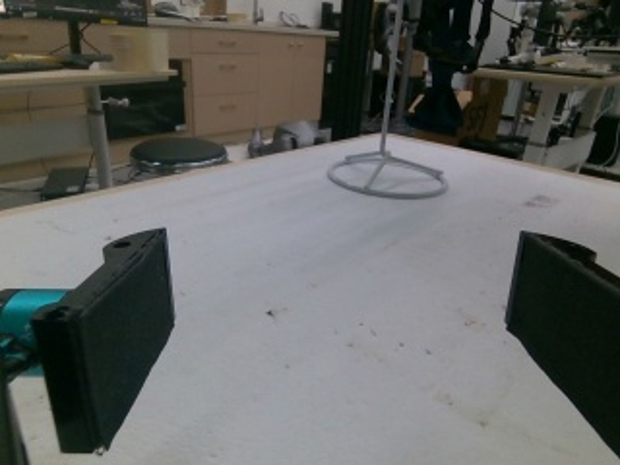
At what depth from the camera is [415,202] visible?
16.96 inches

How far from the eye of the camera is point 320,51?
11.290 ft

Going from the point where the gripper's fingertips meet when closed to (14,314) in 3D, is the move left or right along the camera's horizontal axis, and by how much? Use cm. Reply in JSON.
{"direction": "left", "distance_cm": 5.7}

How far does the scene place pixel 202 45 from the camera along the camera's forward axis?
8.845 feet

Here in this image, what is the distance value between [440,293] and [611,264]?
0.158 meters

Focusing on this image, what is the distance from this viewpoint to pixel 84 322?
61 mm

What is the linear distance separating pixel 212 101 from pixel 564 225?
9.221ft

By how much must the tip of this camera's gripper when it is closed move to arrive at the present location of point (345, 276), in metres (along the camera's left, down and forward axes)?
(-0.018, 0.022, 0.175)

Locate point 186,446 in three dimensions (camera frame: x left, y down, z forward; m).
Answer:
(0.048, 0.084, 0.162)

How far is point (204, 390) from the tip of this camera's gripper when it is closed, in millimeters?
113

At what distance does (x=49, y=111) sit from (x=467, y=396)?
2.563 metres

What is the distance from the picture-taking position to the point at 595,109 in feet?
8.209

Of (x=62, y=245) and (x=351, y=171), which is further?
(x=351, y=171)

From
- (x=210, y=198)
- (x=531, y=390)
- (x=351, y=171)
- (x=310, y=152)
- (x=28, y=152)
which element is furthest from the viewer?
(x=28, y=152)

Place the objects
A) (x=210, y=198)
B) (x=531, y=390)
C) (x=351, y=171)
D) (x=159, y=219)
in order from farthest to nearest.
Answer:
(x=351, y=171) → (x=210, y=198) → (x=159, y=219) → (x=531, y=390)

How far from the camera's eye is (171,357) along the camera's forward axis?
0.206 metres

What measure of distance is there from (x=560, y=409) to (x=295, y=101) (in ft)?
11.280

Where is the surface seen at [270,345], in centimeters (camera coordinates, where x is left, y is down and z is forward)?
(2.1, 5.9, 21.9)

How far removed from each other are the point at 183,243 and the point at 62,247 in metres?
0.085

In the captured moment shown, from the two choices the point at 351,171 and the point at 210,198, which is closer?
the point at 210,198

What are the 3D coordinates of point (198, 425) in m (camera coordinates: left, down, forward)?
(0.046, 0.080, 0.172)

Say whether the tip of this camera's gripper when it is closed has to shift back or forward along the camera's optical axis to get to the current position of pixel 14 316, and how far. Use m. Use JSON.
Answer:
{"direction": "back", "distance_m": 0.043}

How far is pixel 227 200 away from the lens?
402 millimetres

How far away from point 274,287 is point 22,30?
2.454m

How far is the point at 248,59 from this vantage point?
2.984 metres

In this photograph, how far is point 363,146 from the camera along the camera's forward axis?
2.099 feet

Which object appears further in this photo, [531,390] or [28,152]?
[28,152]
